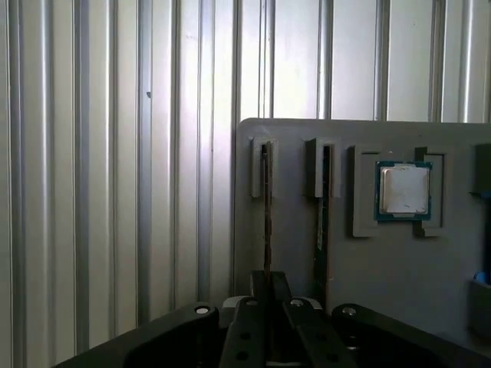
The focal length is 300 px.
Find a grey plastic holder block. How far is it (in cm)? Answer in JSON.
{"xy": [439, 155], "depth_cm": 19.1}
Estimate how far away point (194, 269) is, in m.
0.199
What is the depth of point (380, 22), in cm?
20.2
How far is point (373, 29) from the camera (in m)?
0.201
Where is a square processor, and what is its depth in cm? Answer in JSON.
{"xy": [403, 198], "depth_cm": 18.8}
